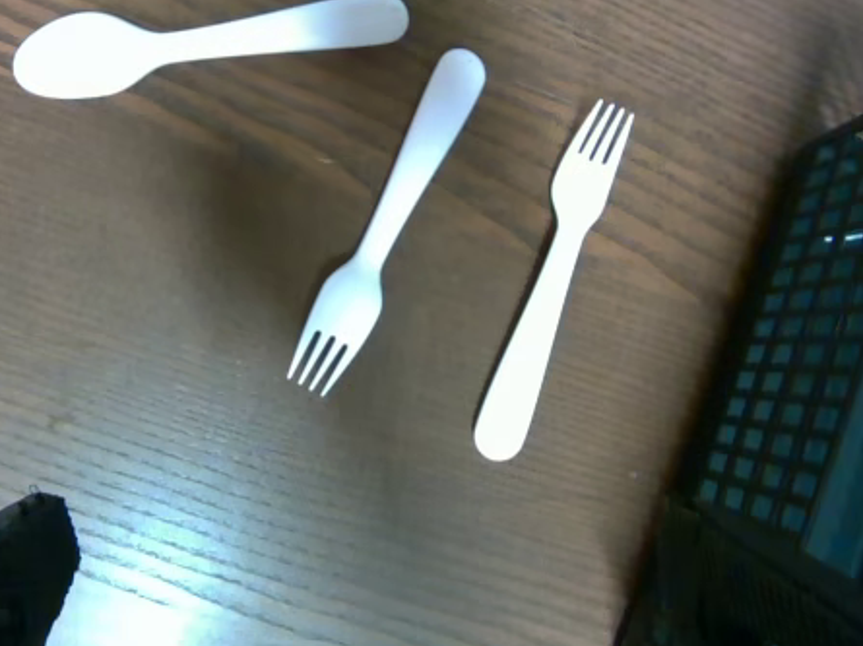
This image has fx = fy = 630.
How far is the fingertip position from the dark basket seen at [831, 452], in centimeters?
roughly 19.5 cm

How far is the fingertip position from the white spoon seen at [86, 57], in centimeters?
roughly 22.9 cm

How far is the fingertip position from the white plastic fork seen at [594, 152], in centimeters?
roughly 24.1 cm

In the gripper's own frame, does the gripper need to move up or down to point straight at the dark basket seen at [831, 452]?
down

